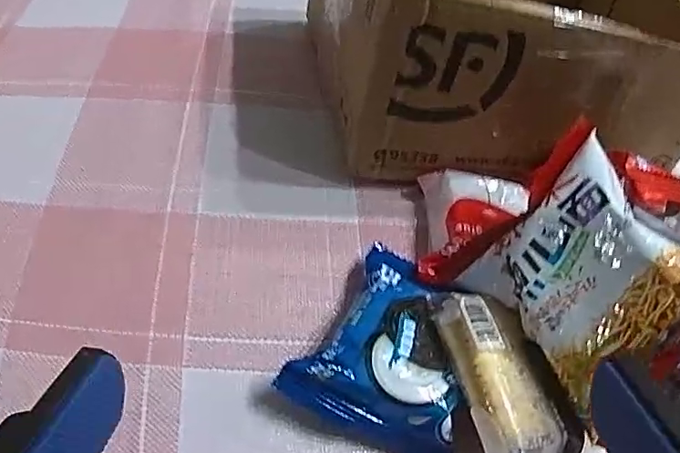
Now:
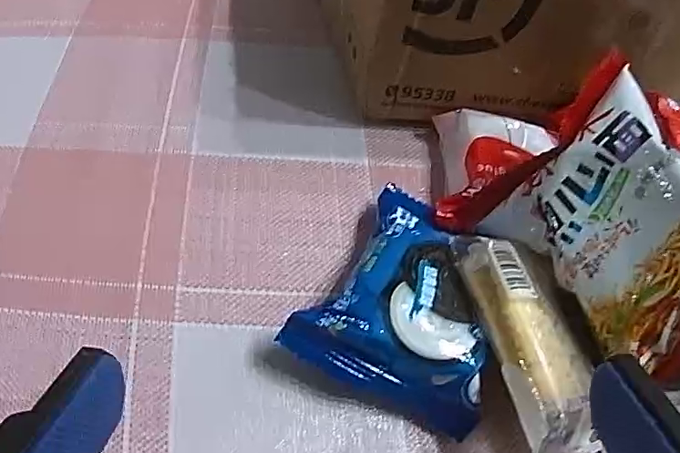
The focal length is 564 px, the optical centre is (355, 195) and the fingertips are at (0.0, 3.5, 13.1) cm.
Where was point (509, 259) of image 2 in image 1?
[480, 314]
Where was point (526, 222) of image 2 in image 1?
[497, 279]
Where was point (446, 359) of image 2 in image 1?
[421, 403]
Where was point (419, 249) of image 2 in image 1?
[400, 304]
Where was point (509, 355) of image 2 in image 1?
[477, 399]
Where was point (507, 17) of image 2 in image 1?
[484, 88]
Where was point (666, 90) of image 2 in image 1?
[638, 147]
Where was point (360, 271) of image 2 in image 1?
[347, 324]
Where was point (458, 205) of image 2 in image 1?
[437, 263]
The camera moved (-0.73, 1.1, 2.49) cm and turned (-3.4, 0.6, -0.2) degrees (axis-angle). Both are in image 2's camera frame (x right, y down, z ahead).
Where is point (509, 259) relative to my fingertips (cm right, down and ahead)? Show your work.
Same point in image 1: (480, 314)
Lens distortion: small
Corrected for the turn = (480, 314) rotated by (3.4, -0.6, 0.2) degrees = (472, 280)
Shift in x = 472 − 509 = -37 px
Pixels from centre = 472 − 355 = 117 px
Depth = (focal length × move right − pixels from centre × move ahead) ÷ shift = (564 × (-0.73) − 117 × 2.49) ÷ (-37) = (-411.72 − 291.33) ÷ (-37) = -703.05 ÷ (-37) = 19.0 cm
Right of the camera ≈ 5.4 cm
Down from the camera ≈ 2.2 cm
From the fingertips = (right, down, depth) − fingertips = (5.4, 2.2, 19.0) − (0.0, 3.5, 13.1) = (5.4, -1.3, 5.9) cm
Is that point where the fingertips would close? no
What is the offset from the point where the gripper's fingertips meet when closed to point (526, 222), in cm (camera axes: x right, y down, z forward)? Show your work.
Same point in image 1: (497, 279)
Lens distortion: small
Corrected for the turn = (497, 279) rotated by (3.4, -0.6, 0.2) degrees = (490, 245)
Shift in x = 490 − 526 = -36 px
Pixels from centre = 490 − 355 = 135 px
Depth = (focal length × move right − pixels from centre × move ahead) ÷ shift = (564 × (-0.73) − 135 × 2.49) ÷ (-36) = (-411.72 − 336.15) ÷ (-36) = -747.87 ÷ (-36) = 20.8 cm
Right of the camera ≈ 6.5 cm
Down from the camera ≈ 1.1 cm
From the fingertips = (right, down, depth) − fingertips = (6.5, 1.1, 20.8) − (0.0, 3.5, 13.1) = (6.5, -2.4, 7.7) cm
Is that point where the fingertips would close? no
